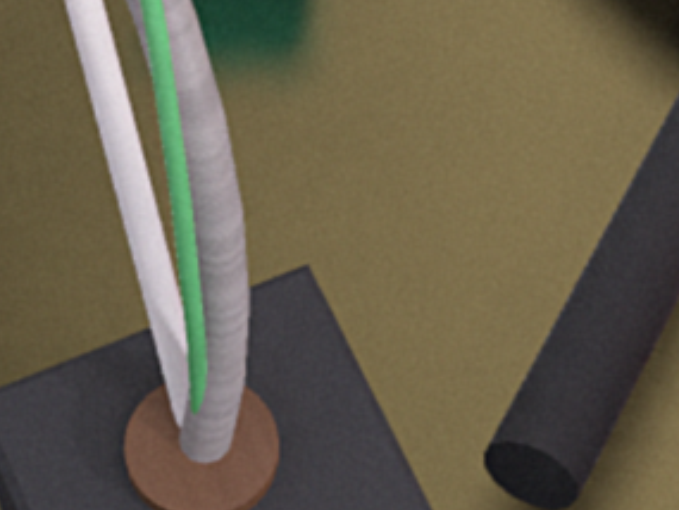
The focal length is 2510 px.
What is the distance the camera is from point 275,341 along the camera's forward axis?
47.5 centimetres

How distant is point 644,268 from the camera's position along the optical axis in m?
0.544

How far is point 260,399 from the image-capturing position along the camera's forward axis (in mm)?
470

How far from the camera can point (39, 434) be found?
46.6 centimetres

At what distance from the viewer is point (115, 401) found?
0.469m

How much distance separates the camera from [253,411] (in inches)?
18.26

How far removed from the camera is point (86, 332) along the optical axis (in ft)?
1.986
